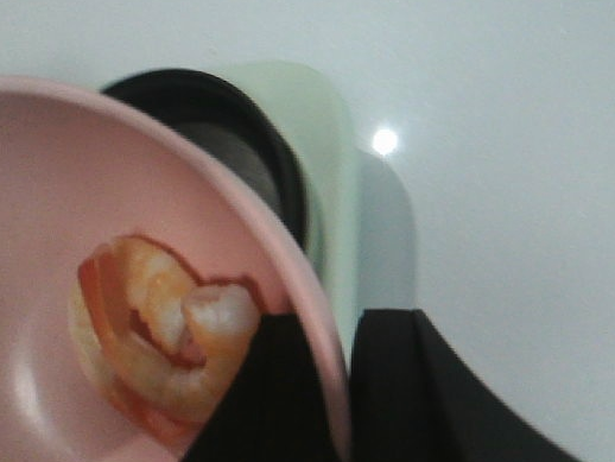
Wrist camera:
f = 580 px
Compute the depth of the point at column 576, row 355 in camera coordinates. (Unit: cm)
25.9 cm
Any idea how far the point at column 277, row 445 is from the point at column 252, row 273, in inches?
2.5 in
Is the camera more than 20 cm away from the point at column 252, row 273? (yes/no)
No
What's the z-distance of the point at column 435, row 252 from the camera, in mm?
296 mm
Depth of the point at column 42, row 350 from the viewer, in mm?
164 mm
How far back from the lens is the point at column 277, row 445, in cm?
8.0 cm
